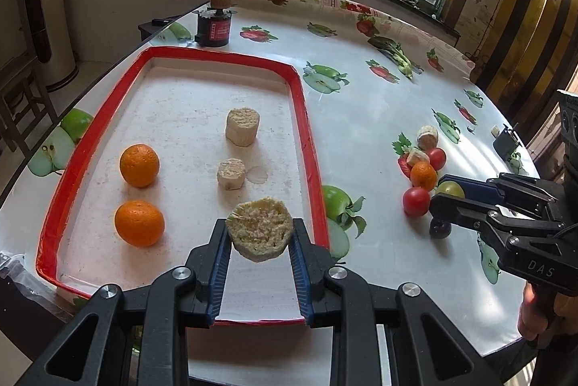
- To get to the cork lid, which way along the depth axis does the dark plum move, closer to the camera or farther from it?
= farther
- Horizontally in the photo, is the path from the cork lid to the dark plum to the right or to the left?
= right
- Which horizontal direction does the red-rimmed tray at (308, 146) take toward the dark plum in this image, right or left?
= right
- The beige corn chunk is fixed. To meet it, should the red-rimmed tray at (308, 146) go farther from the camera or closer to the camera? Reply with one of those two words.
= closer
